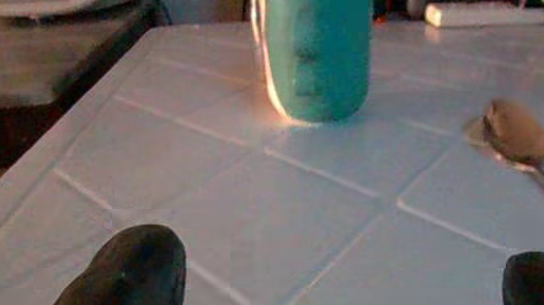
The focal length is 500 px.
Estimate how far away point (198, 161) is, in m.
0.328
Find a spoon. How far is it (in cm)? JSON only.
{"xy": [515, 135], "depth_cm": 31.1}
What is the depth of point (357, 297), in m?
0.208
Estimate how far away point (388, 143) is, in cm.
34.2
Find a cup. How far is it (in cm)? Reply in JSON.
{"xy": [318, 19], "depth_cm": 31.1}
